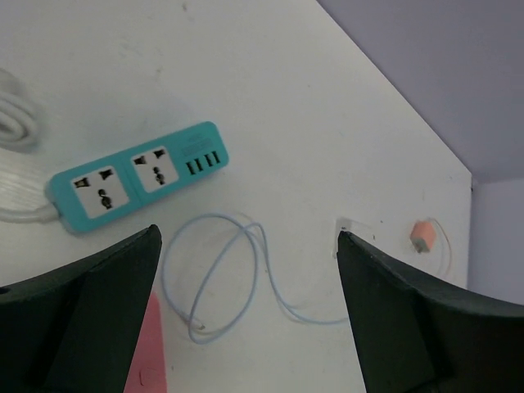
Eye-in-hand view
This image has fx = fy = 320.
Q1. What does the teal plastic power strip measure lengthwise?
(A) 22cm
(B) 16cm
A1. B

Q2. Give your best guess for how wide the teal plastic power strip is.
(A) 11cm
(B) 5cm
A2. B

